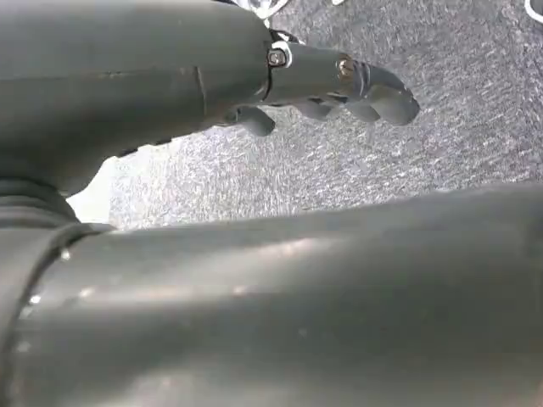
Point (447,160) is at a depth of 28.6cm.
The estimated depth of point (490,72) from the camera is 27.9cm.
Point (490,72) and point (257,186) are 25.5cm apart.
Point (398,181) sits 30.6cm from the camera.
The scene depth at point (331,175) is 35.5cm.
When point (401,153) and point (257,186) are compared by camera distance, the farther is point (257,186).
From the look of it, point (541,95) is 25.7cm from the camera.
Measured in 3D, the distance from point (447,160) to point (401,153) is 3.9cm.
